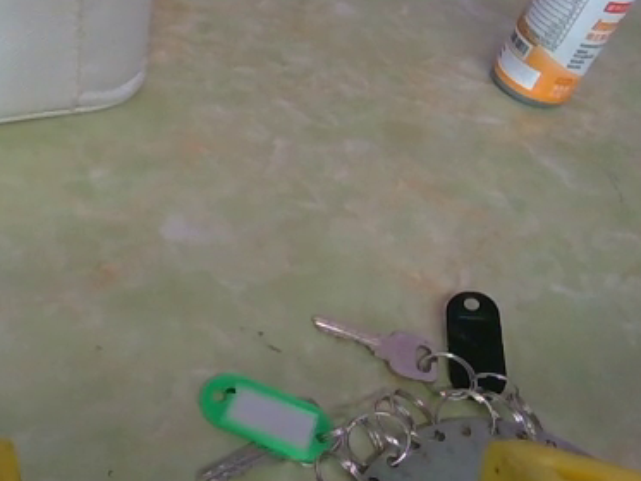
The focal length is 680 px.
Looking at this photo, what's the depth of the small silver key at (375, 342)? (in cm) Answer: 27.6 centimeters.
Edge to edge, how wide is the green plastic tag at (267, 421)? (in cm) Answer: 2.2 centimeters.
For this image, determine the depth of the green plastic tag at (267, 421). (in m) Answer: 0.241 meters.
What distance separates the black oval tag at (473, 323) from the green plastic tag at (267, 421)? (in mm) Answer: 105 millimeters.
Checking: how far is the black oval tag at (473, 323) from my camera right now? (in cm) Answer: 28.8 centimeters.
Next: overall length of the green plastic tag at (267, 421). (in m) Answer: 0.049 meters.
